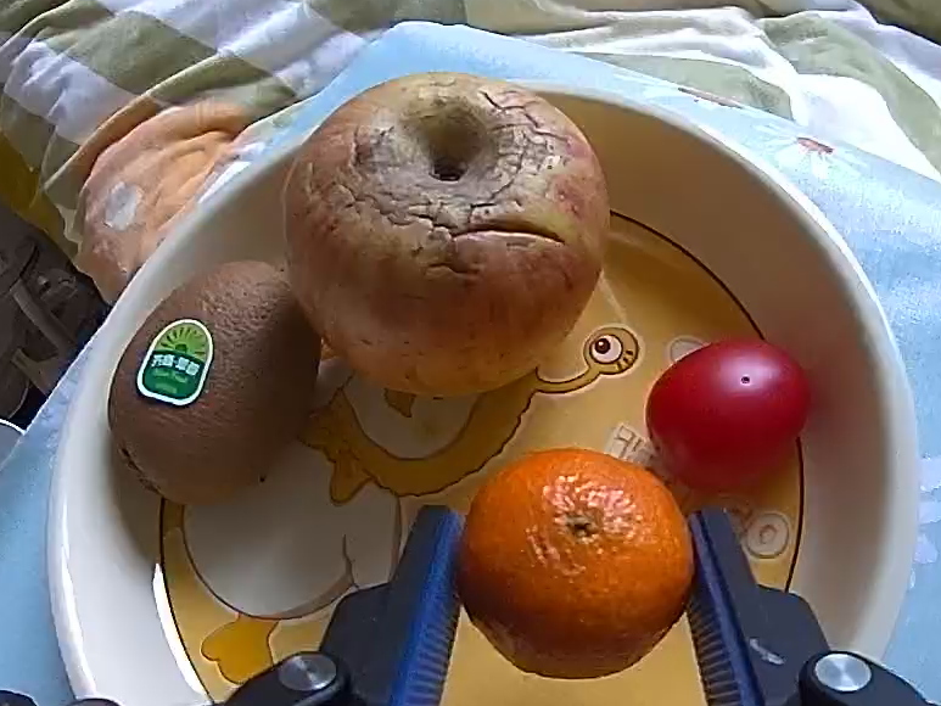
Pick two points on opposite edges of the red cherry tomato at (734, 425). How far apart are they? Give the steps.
Physical size: about 3.1 cm
Opposite edges: (672, 363), (779, 470)
Size in the image = sqrt((779 - 672)^2 + (470 - 363)^2) = 151 px
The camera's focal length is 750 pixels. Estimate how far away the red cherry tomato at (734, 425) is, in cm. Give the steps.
Distance from the camera = focal length * physical size / size in the image = 750 * 3.1 / 151 = 15.4 cm
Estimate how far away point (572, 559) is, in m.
0.100
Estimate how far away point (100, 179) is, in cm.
56.8
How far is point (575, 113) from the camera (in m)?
0.184
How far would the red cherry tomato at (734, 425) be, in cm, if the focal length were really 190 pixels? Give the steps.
Distance from the camera = focal length * physical size / size in the image = 190 * 3.1 / 151 = 3.9 cm
